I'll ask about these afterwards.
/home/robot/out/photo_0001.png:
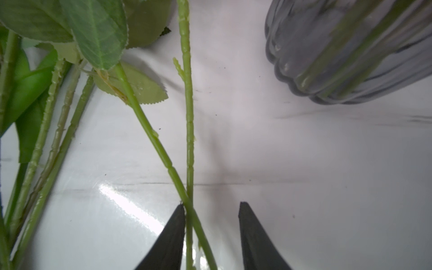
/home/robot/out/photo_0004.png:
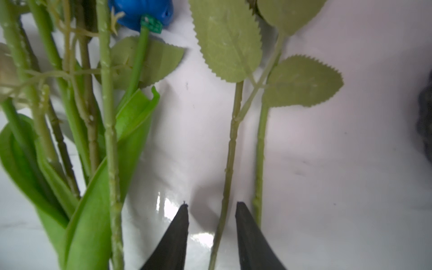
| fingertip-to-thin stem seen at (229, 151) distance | 0.039 metres |
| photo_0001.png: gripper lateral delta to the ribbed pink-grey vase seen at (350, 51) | Right: 0.063 metres |
